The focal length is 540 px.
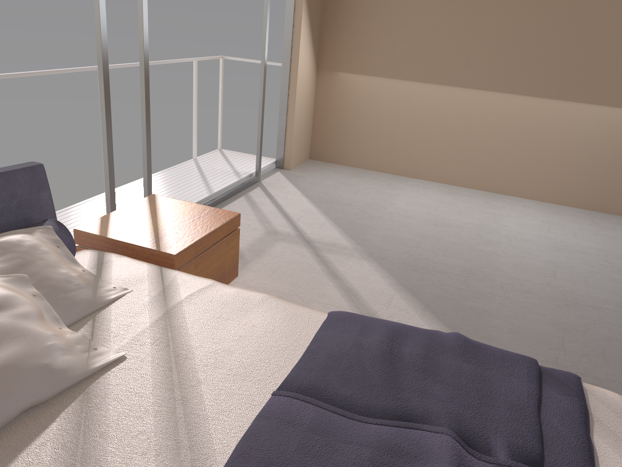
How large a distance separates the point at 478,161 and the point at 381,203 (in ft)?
4.38

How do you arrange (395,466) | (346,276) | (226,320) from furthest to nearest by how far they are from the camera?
(346,276), (226,320), (395,466)

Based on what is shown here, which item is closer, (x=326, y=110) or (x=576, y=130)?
(x=576, y=130)

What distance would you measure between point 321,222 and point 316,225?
0.25 feet

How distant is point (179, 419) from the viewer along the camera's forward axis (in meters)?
1.45

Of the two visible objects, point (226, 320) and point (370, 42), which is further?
point (370, 42)

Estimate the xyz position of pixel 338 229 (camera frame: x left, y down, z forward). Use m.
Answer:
(-0.22, -0.03, 4.36)

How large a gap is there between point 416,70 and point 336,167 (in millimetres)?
1340

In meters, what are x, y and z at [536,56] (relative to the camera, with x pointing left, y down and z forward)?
(-2.16, -1.70, 5.16)

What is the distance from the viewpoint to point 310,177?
5630 millimetres

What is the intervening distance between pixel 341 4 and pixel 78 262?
14.5 ft

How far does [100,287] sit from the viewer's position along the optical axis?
2003 mm

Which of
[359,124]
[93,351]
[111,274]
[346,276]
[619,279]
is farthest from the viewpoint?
[359,124]

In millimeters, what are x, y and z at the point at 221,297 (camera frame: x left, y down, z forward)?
(344, 244, 2068)

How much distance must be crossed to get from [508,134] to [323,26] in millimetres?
2253

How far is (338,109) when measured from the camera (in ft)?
19.7

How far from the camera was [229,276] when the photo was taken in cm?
297

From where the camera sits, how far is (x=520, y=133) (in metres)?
5.43

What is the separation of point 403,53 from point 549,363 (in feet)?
12.3

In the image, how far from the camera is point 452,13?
5.29 meters

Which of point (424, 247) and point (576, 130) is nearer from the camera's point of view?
point (424, 247)

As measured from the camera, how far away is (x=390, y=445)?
138 cm

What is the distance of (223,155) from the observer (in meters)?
5.86
